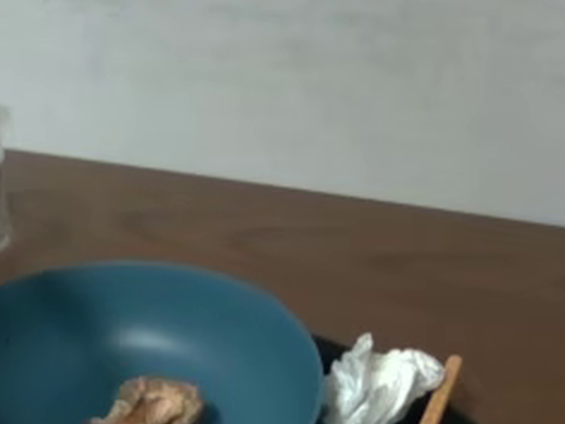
Q1. Of the surface at (x=432, y=396) and the surface at (x=355, y=137), which one is farther from the camera? Answer in JSON.
A1. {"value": "surface at (x=355, y=137)"}

Q2. the depth at the surface at (x=192, y=58)? Use cm. Answer in JSON.
A2. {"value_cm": 65.2}

Q3. Which is nearer to the camera, would you say: the surface at (x=434, y=132) or the surface at (x=515, y=324)? Answer in JSON.
A3. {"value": "surface at (x=515, y=324)"}

Q4. the depth at the surface at (x=542, y=108)? Use cm. Answer in JSON.
A4. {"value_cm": 57.4}

Q5. Need depth of the surface at (x=293, y=137) from the camera. Use cm. Answer in JSON.
A5. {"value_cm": 64.8}

Q6. Kindly provide the distance between the surface at (x=434, y=132) and the surface at (x=432, y=396). Use cm. Answer in JSON.
A6. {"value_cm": 30.3}

Q7. So how far is the surface at (x=355, y=137) from the surface at (x=293, y=137)? Use cm. Answer in JSON.
A7. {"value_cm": 5.3}

